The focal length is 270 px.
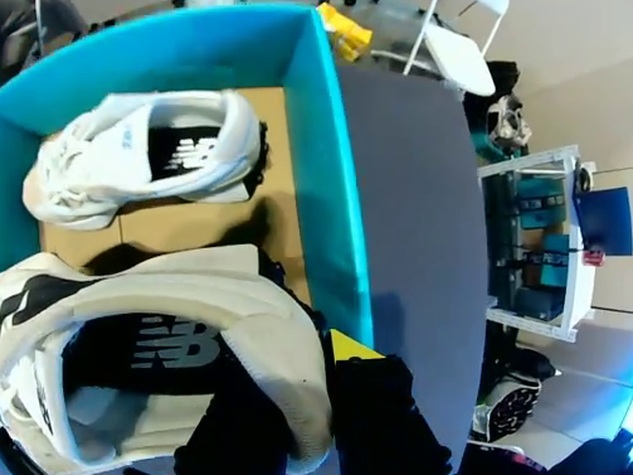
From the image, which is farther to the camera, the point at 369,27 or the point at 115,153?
the point at 369,27

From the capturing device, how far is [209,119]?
8.52 inches

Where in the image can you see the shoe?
(214,290)

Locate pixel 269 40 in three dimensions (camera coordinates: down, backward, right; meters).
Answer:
(-0.181, -0.193, -0.043)

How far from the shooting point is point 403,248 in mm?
342

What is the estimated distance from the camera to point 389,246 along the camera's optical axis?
337mm

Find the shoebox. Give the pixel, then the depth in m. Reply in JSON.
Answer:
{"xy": [321, 177], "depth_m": 0.209}

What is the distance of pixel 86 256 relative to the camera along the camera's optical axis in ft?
0.739

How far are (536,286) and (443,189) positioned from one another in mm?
1023

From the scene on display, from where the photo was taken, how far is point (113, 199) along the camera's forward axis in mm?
162

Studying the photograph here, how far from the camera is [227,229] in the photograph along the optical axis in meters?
0.275

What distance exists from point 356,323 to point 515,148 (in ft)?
5.397

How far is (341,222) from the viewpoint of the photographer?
18.3 centimetres

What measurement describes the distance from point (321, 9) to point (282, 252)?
1235mm

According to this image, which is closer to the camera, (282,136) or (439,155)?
(282,136)

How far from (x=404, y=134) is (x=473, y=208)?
17.1 centimetres

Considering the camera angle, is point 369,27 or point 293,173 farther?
point 369,27

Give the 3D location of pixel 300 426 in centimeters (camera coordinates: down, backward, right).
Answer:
(5.8, -6.6, -0.5)

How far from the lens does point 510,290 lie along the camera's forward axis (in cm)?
103.9
